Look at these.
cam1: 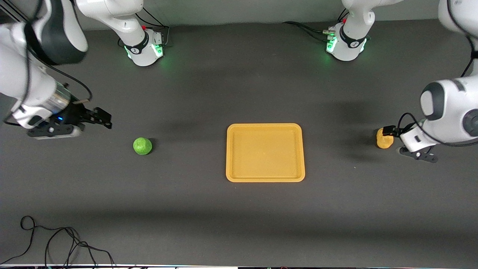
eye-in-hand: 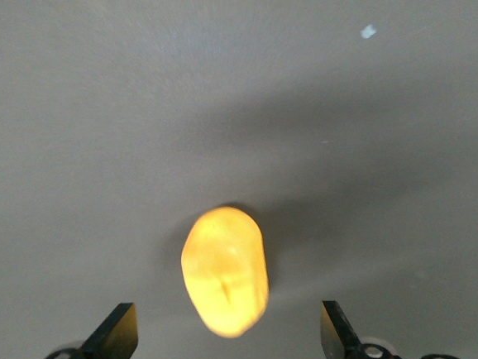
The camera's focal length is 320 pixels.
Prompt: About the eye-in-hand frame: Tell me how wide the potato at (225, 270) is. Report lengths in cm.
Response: Looks like 5.7 centimeters.

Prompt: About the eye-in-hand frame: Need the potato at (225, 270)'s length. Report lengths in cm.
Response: I'd guess 9.0 centimeters.

